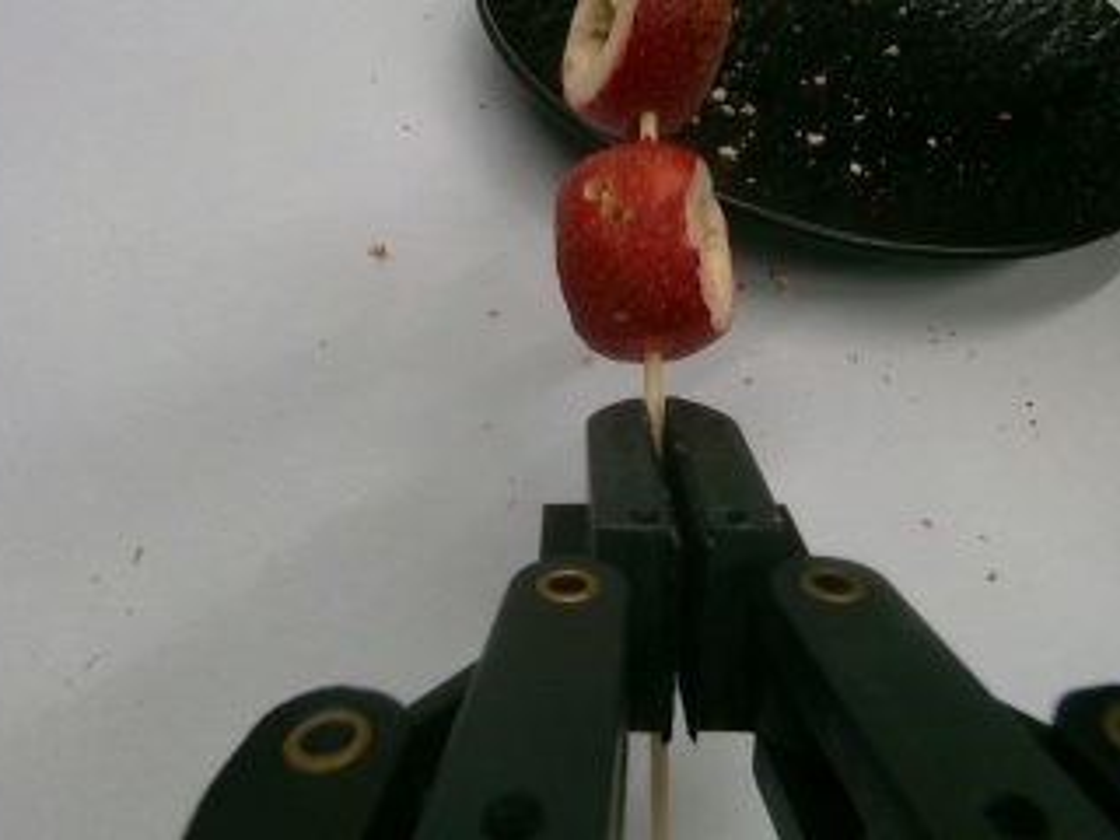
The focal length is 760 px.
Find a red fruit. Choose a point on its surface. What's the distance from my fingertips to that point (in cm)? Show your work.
Where the fingertips would meet: pixel (643, 471), depth ≈ 11.4 cm
Red fruit: pixel (642, 225), depth ≈ 9.0 cm
Forward = object depth - fingertip depth = 9.0 - 11.4 = -2.4 cm
Right of the fingertips ≈ -0.2 cm
Down from the fingertips ≈ -3.0 cm
Straight-line distance = sqrt(forward^2 + right^2 + down^2) = sqrt((-2.4)^2 + (-0.2)^2 + (-3.0)^2) = 3.8 cm
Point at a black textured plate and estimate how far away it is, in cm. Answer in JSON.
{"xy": [918, 127], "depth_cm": 21.7}
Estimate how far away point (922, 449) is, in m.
0.17
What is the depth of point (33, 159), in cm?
18.2
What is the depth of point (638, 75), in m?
0.10
